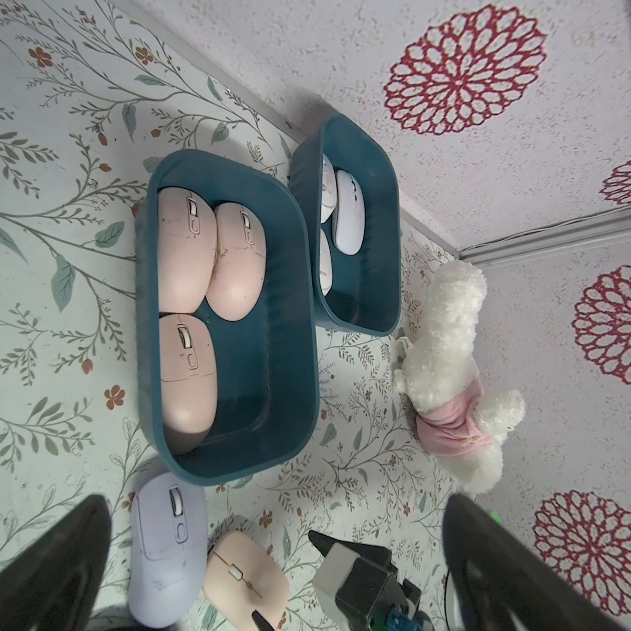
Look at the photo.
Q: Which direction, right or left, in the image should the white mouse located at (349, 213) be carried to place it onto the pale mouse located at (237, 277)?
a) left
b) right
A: a)
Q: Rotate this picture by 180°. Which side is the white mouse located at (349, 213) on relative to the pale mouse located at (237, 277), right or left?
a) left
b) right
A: a)
